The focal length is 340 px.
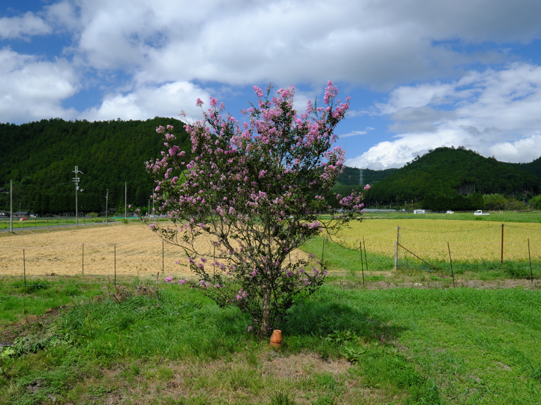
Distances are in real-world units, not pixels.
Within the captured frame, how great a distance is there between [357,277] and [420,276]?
257cm

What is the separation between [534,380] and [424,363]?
1516 mm

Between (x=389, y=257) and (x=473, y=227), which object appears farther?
(x=473, y=227)

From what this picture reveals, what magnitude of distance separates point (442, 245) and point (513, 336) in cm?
1714

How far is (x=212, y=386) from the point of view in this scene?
5.02 meters

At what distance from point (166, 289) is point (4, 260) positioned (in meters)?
14.4

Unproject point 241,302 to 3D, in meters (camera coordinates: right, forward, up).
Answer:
(-0.58, 6.61, -1.96)

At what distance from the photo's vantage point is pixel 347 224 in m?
6.55

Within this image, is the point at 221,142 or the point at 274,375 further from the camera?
the point at 221,142

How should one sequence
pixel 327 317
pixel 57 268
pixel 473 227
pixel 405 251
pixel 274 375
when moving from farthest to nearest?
1. pixel 473 227
2. pixel 405 251
3. pixel 57 268
4. pixel 327 317
5. pixel 274 375

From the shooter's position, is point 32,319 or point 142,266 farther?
point 142,266

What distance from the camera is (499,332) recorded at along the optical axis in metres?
7.16

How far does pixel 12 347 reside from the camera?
6.17m

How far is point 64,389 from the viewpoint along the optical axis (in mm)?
5007

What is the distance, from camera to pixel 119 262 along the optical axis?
17305mm

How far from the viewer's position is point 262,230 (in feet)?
20.9

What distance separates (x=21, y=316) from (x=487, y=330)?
424 inches

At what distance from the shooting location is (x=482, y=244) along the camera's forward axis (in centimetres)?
2332

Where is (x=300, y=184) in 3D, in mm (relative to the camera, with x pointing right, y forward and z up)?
(542, 6097, 334)

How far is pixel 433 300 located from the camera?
31.6ft

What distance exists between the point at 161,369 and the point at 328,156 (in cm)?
469

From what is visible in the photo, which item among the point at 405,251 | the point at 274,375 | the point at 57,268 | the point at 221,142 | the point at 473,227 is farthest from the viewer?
the point at 473,227

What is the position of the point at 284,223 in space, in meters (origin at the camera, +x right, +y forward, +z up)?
(0.24, 5.95, -0.38)
